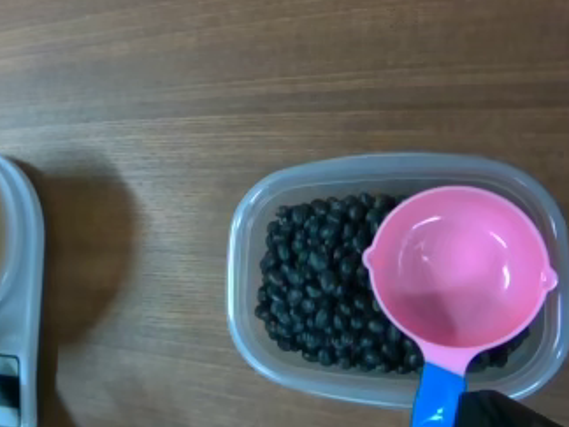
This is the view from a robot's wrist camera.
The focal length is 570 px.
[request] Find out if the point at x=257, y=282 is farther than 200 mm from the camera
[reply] Yes.
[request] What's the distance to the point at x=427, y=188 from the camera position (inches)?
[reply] About 11.9 in from the camera.
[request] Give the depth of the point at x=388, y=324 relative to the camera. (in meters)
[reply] Somewhere near 0.302 m.
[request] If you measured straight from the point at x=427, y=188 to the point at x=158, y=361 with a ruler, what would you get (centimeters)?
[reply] approx 21.4 cm
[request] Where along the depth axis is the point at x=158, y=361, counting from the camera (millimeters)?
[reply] Its depth is about 388 mm.
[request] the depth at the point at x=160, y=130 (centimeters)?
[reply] Estimated at 41.4 cm.
